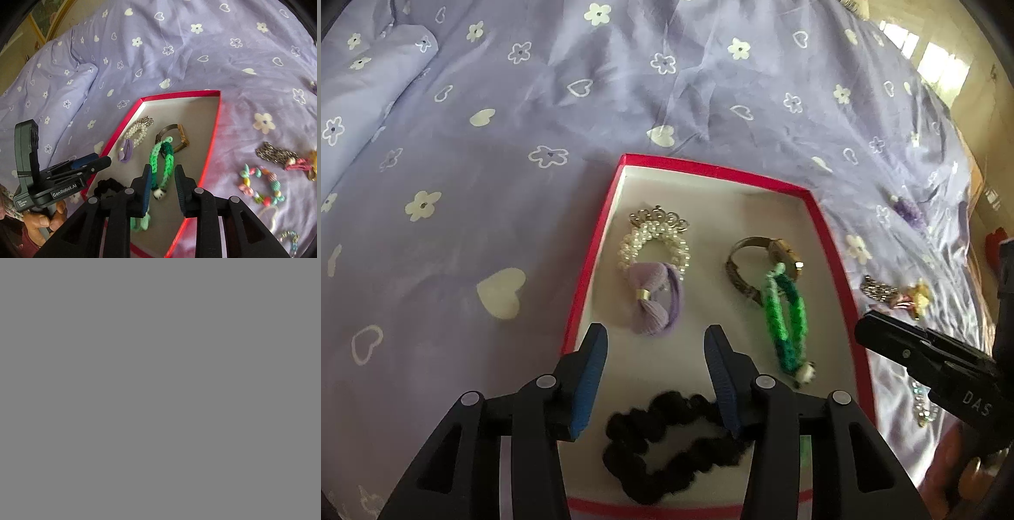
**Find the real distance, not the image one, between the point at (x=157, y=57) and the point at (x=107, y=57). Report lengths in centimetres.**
30.4 centimeters.

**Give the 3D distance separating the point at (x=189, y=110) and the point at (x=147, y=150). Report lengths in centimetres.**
11.5 centimeters.

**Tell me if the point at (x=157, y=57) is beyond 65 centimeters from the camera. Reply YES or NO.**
NO.

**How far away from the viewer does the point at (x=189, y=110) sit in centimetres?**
23.7 centimeters.

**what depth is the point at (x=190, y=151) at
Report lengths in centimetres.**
18.2 centimeters.

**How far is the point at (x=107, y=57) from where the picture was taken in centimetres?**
48.3 centimeters.

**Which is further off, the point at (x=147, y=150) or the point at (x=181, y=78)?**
The point at (x=181, y=78).

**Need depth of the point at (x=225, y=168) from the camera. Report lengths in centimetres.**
14.5 centimeters.

